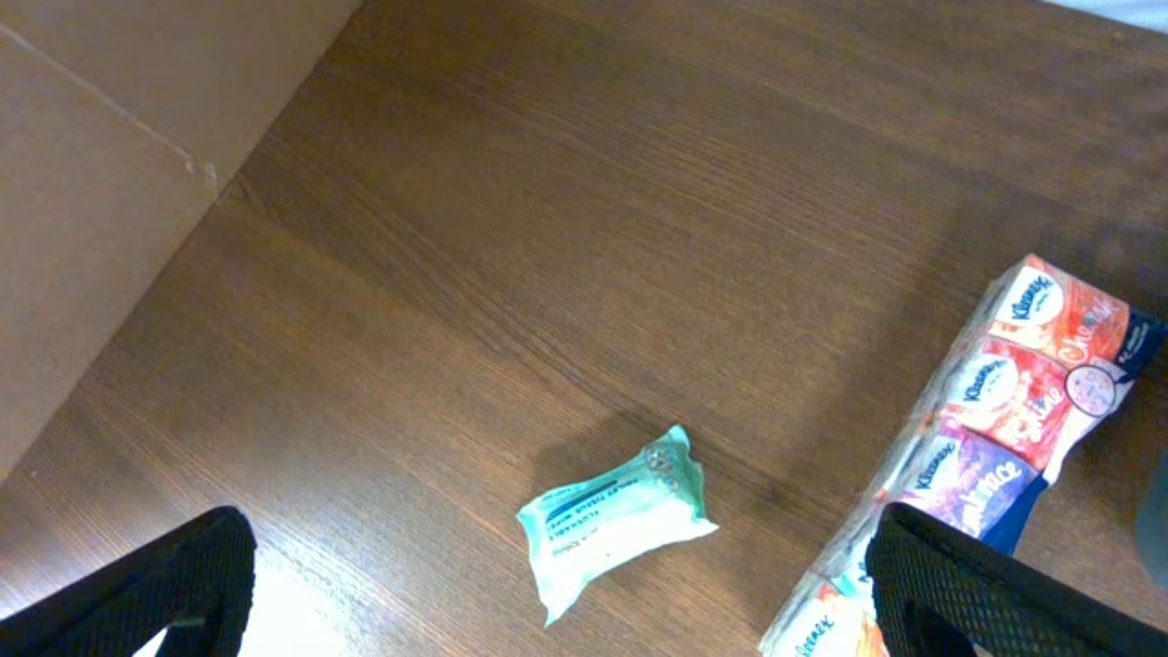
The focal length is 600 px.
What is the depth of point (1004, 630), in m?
0.066
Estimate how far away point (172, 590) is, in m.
0.075
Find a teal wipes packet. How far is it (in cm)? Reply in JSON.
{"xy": [597, 521], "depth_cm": 34.4}
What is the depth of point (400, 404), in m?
0.432
